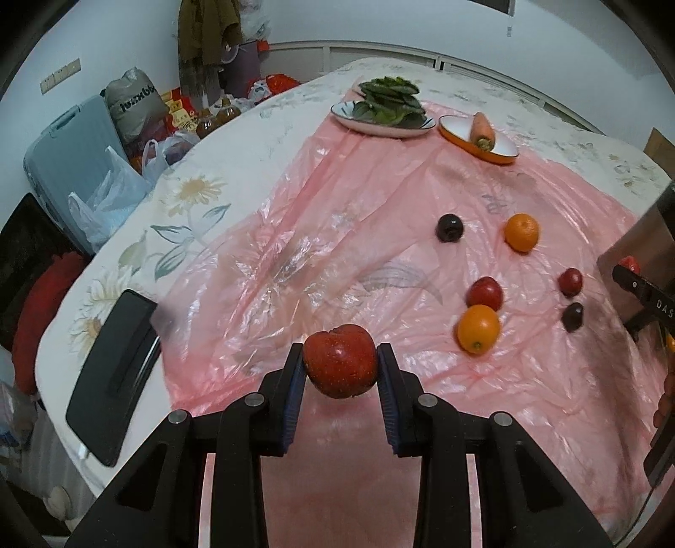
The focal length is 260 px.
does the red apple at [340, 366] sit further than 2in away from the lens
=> Yes.
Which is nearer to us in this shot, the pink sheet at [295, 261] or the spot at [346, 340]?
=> The spot at [346, 340].
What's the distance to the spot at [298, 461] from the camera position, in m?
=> Around 0.127m.
